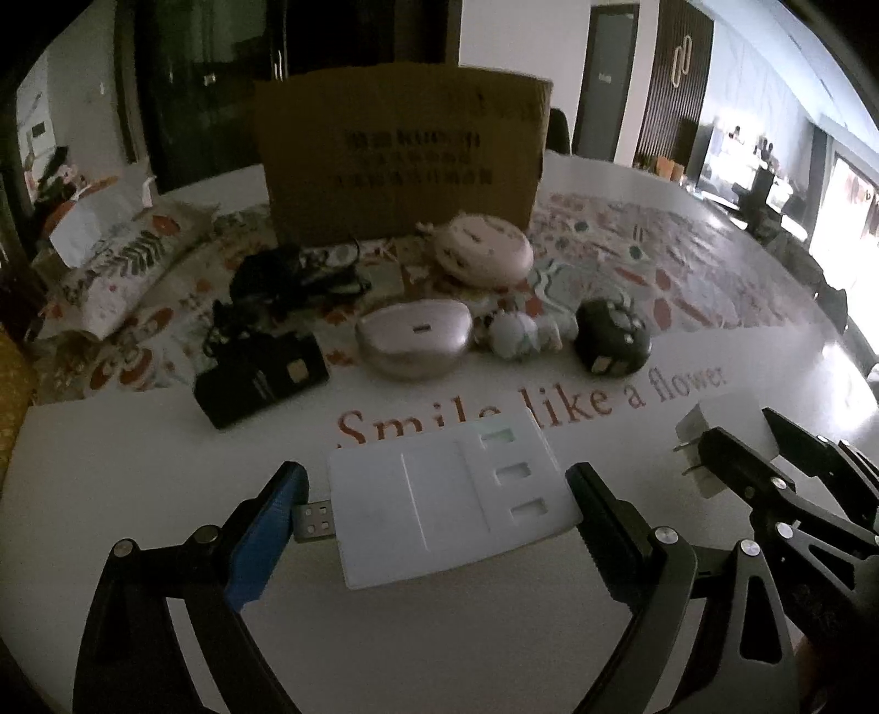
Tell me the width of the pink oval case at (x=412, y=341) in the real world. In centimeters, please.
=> Around 4.0 centimeters
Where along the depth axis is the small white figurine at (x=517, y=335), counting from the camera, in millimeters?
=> Around 170 millimeters
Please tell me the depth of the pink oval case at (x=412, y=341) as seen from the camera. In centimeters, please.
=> Around 16.0 centimeters
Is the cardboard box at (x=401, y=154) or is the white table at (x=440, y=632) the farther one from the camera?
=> The cardboard box
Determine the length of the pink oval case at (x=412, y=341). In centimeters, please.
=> Around 5.8 centimeters
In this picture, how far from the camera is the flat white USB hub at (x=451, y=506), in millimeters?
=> Around 96 millimeters
